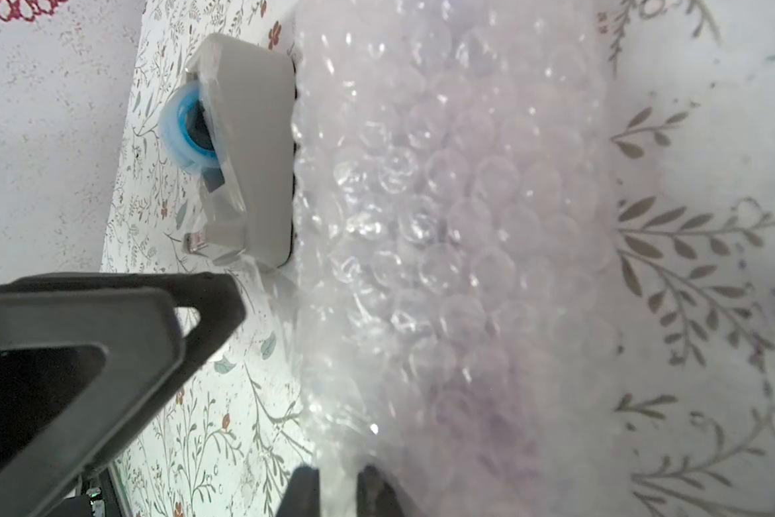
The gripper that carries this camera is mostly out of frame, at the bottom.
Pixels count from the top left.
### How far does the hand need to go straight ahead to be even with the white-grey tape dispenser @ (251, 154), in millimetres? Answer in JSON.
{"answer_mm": 163}

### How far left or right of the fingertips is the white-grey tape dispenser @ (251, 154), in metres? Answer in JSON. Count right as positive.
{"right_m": -0.05}

